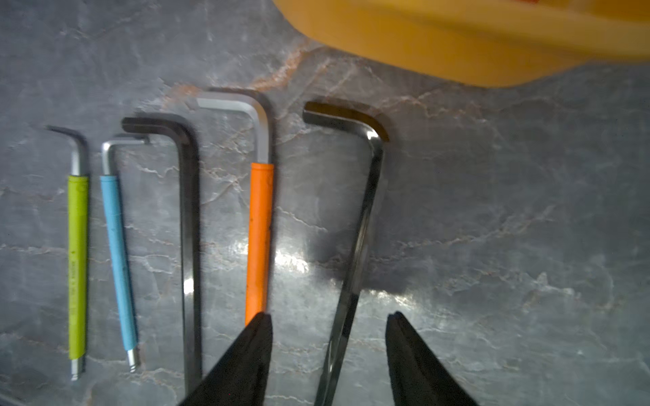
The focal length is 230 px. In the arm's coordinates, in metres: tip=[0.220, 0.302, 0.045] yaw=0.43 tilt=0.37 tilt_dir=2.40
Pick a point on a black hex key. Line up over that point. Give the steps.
Black hex key: at (362, 217)
Where the gripper would land: (335, 286)
Gap right in the image ≈ 0.014 m
Gap up in the image ≈ 0.039 m
Image right, in the arm's axes = (cos(yaw), sin(yaw)) = (cos(0.43), sin(0.43)) = (0.909, 0.417)
Image up, in the arm's axes = (-sin(yaw), cos(yaw)) = (-0.417, 0.909)
Move = gap right * image right + gap up * image up = 0.014 * (0.909, 0.417) + 0.039 * (-0.417, 0.909) = (-0.004, 0.041) m
New position = tip + move = (0.220, 0.302) + (-0.004, 0.041) = (0.216, 0.343) m
Distance to move = sqrt((-0.004)^2 + 0.041^2) = 0.041 m
Lined up before moving (within 0.02 m)? 0.041 >= 0.02, so no
